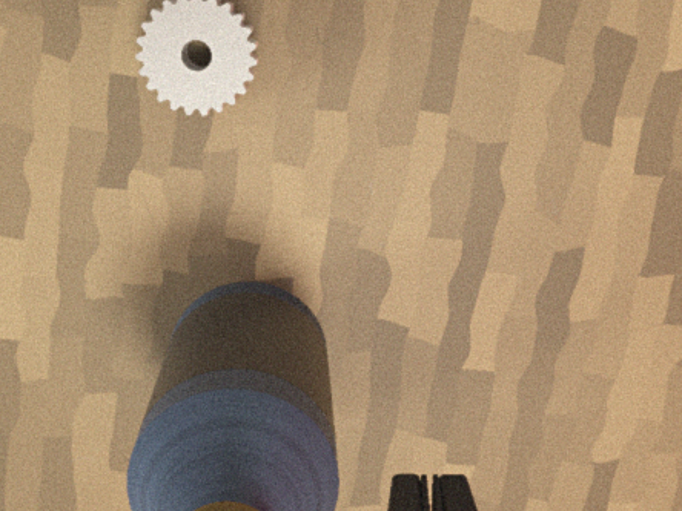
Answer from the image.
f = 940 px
what is distance of the bottle at (237, 448) to the camera
I need it in cm. Digits only.
27.3
what is distance of point (3, 280) to the camera
I need it in cm. Digits only.
38.5
what is distance of point (264, 207) to the camera
I need it in cm. Digits only.
38.2
what is distance of the gear at (177, 63) to the camera
I need it in cm. Digits only.
34.4
what is distance of point (440, 186) to the camera
I need it in cm. Digits only.
38.3
what is distance of point (125, 184) to the camera
I need it in cm. Digits only.
37.6
